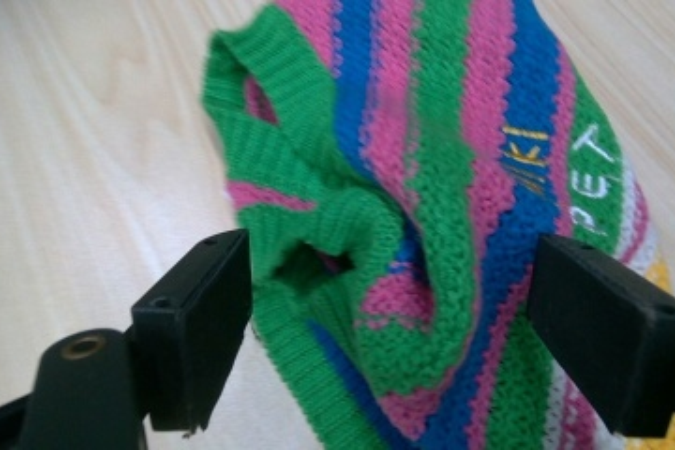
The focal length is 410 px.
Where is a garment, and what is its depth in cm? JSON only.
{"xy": [420, 145], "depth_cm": 10.1}
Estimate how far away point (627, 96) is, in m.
0.149
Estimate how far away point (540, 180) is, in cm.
9.7
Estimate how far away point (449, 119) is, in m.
0.124
